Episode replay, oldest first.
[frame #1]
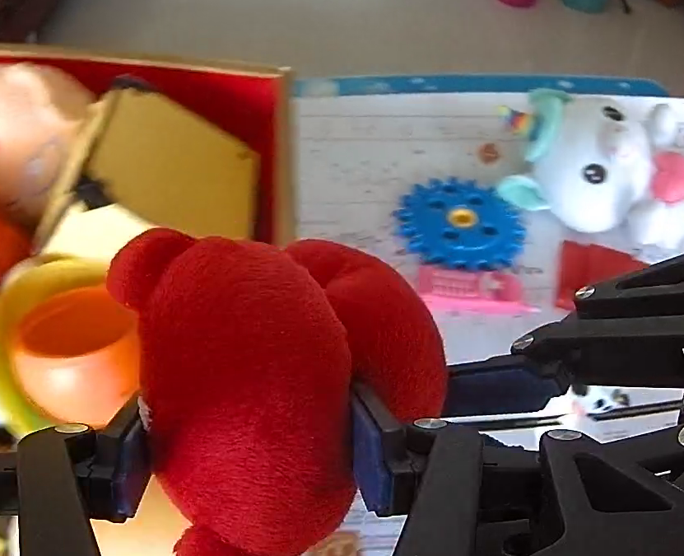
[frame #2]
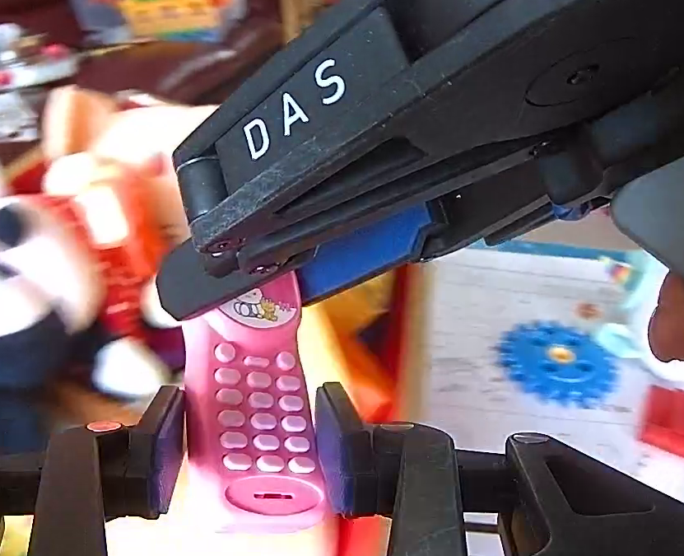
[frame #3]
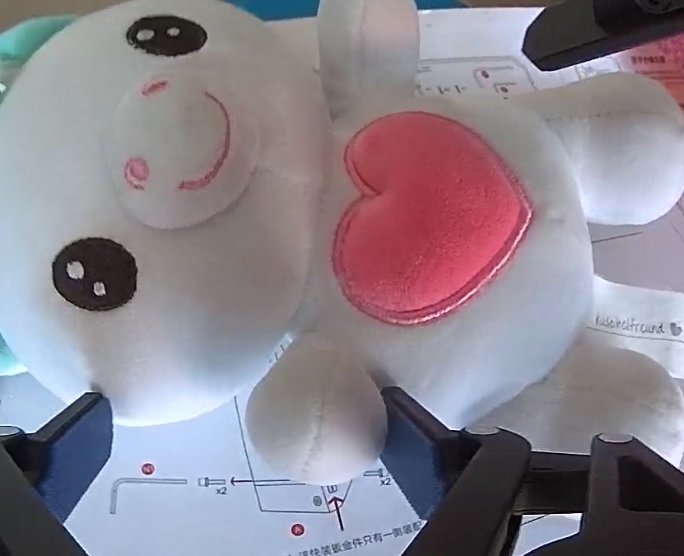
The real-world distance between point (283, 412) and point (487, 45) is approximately 30.0 centimetres.
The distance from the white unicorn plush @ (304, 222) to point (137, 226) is 3.8 centimetres.
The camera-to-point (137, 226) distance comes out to 12.9 centimetres.
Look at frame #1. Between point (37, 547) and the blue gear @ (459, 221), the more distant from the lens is the blue gear @ (459, 221).
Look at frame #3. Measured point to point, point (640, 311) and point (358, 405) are 10.8 centimetres apart.
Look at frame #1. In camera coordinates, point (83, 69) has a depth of 36.2 centimetres.
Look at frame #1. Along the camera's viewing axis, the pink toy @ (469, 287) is 52.0 centimetres out.
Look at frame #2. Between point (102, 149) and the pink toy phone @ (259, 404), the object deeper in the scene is point (102, 149).
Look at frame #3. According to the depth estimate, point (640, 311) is 17.9 centimetres from the camera.
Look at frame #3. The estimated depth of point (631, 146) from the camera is 16.1 centimetres.
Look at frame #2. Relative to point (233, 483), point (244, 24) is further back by 223.5 centimetres.
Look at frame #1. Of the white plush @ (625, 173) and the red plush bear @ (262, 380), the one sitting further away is the white plush.
